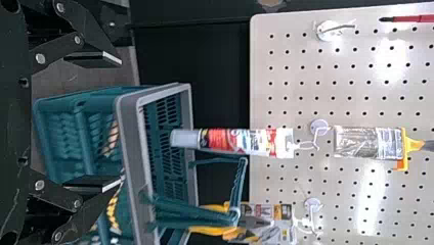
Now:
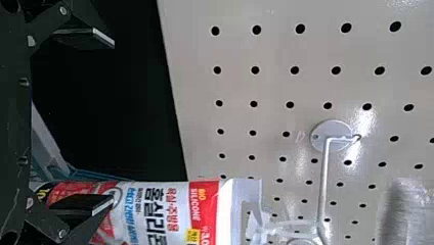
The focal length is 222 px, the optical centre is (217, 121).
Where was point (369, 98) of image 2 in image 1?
[331, 109]
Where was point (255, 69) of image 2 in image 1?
[285, 98]
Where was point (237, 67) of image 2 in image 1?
[278, 97]
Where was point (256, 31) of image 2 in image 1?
[285, 83]
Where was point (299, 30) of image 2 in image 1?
[301, 83]
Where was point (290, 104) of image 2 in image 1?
[300, 113]
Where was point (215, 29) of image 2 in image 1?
[270, 83]
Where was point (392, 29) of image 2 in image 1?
[334, 83]
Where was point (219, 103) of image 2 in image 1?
[269, 113]
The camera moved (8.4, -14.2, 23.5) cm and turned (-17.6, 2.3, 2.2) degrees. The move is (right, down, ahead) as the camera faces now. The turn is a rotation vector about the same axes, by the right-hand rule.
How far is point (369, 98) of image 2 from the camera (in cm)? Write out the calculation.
Same point in image 1: (331, 109)
Lens distortion: small
Without the rotation = (331, 109) rotated by (17.6, -2.3, -2.2) degrees = (325, 34)
Parallax in y = 34 - 98 = -64 px
Pixels from centre = 34 - 121 = -87 px
Depth = (focal length * move down - pixels from centre * move ahead) / parallax = (222 * (-14.2) - (-87) * 23.5) / (-64) = (-3152.4 - (-2044.5)) / (-64) = -1107.9 / (-64) = 17.3 cm
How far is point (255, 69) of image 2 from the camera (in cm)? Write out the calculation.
Same point in image 1: (285, 98)
Lens distortion: small
Without the rotation = (285, 98) rotated by (17.6, -2.3, -2.2) degrees = (278, 22)
Parallax in y = 22 - 69 = -47 px
Pixels from centre = 22 - 121 = -99 px
Depth = (focal length * move down - pixels from centre * move ahead) / parallax = (222 * (-14.2) - (-99) * 23.5) / (-47) = (-3152.4 - (-2326.5)) / (-47) = -825.9 / (-47) = 17.6 cm
